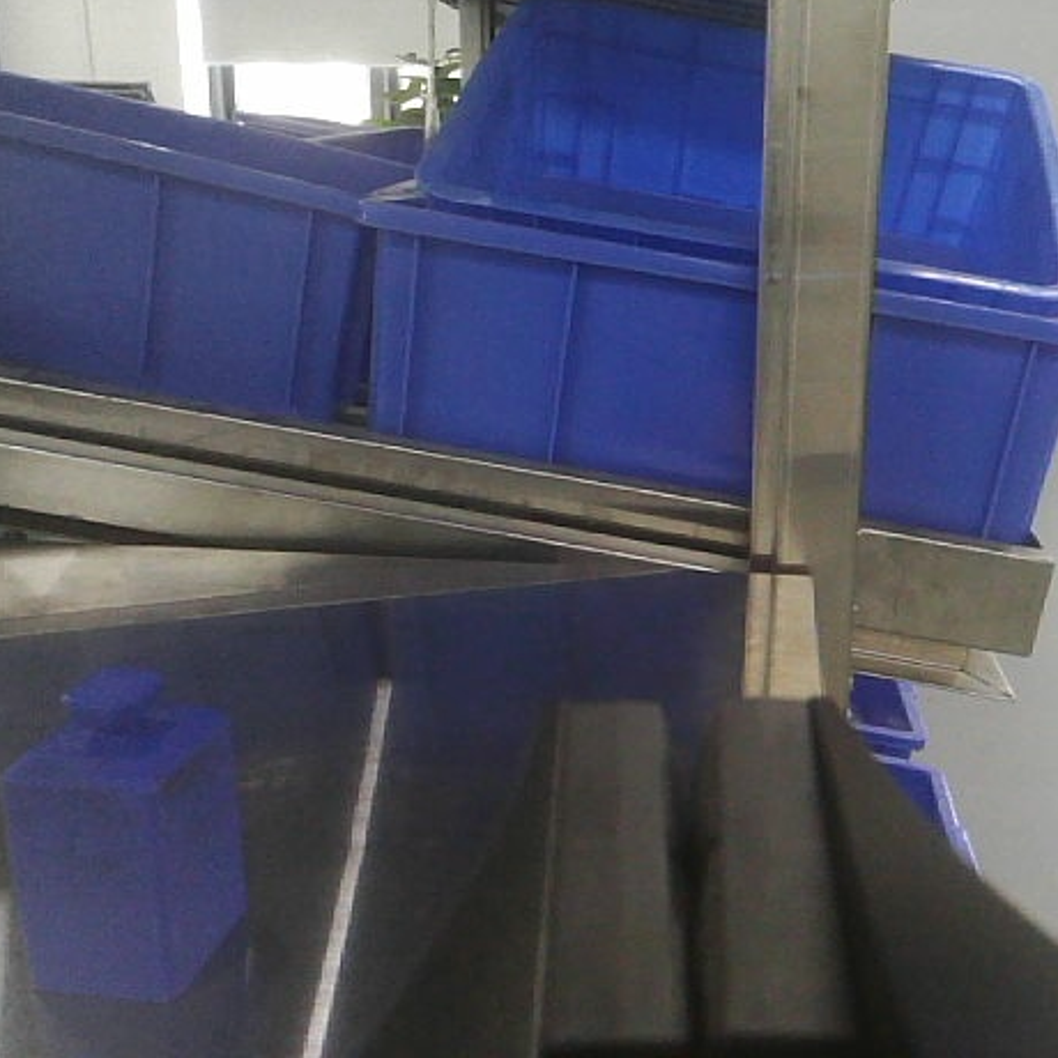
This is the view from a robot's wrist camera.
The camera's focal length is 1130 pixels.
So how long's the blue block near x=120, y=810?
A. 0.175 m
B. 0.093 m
B
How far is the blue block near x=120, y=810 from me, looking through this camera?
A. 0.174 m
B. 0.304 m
B
